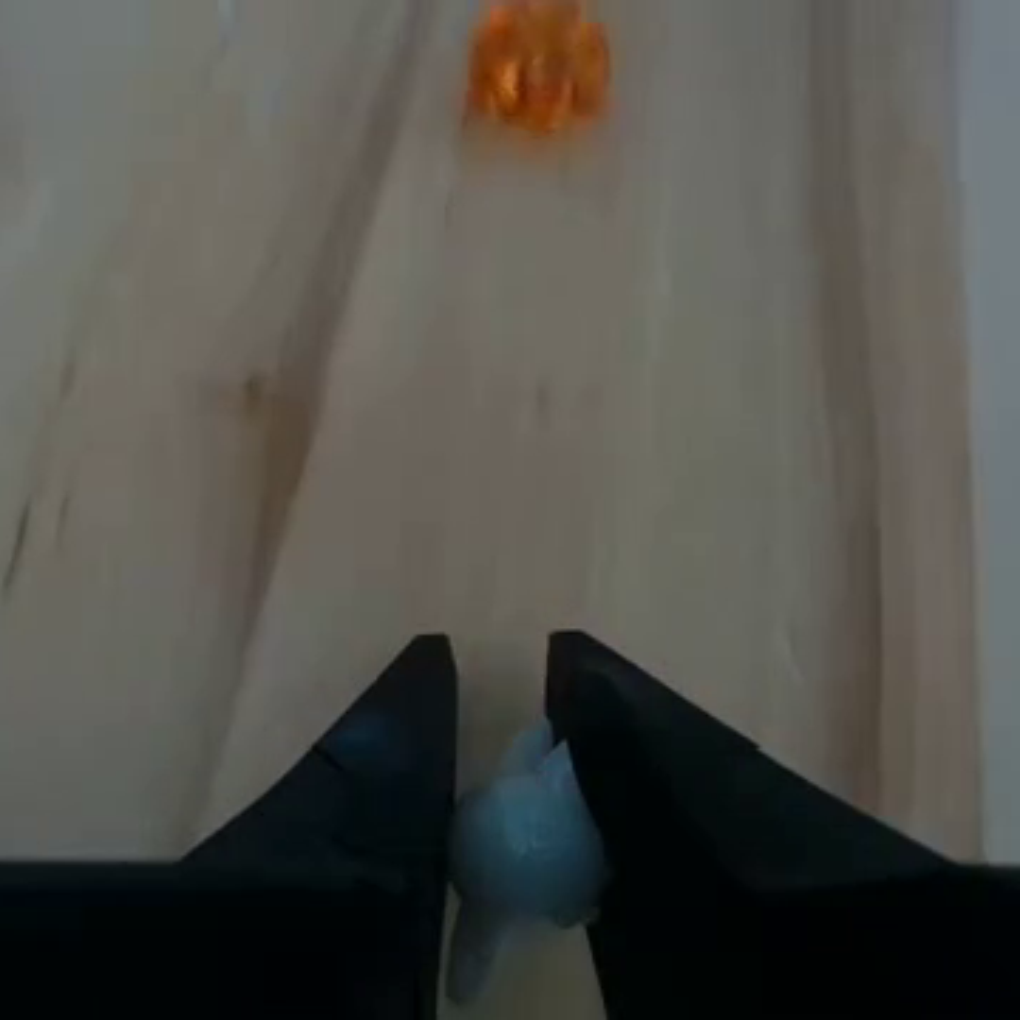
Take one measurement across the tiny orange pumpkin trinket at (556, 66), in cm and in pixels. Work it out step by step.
Physical size ≈ 2.2 cm
Edge pixels: (471, 66), (607, 66)
Size in the image = 607 - 471 = 136 px
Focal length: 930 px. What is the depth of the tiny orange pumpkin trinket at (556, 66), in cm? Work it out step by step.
Distance = focal length × physical size / size in the image = 930 × 2.2 / 136 = 15.0 cm
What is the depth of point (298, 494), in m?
0.12
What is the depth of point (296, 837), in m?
0.06
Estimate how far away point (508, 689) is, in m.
0.11
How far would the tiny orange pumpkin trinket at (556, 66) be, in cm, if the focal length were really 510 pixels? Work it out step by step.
Distance = focal length × physical size / size in the image = 510 × 2.2 / 136 = 8.2 cm
